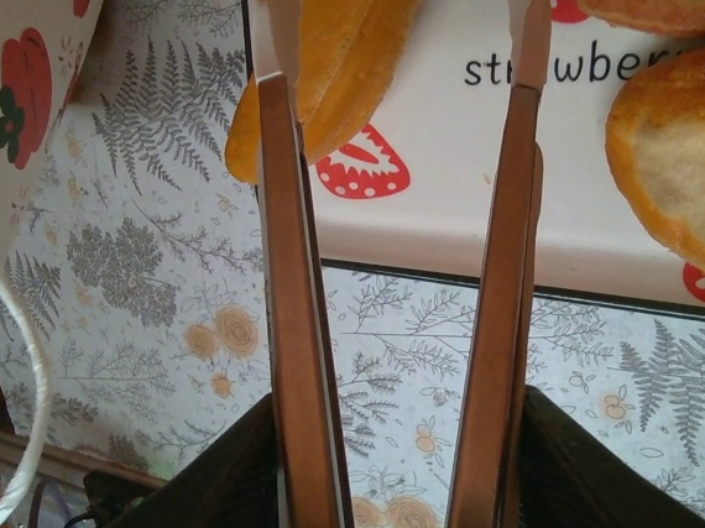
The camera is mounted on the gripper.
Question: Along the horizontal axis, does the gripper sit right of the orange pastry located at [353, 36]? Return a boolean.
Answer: True

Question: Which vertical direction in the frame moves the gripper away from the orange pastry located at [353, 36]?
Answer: Down

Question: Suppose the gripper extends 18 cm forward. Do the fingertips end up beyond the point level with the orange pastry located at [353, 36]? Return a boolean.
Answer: True

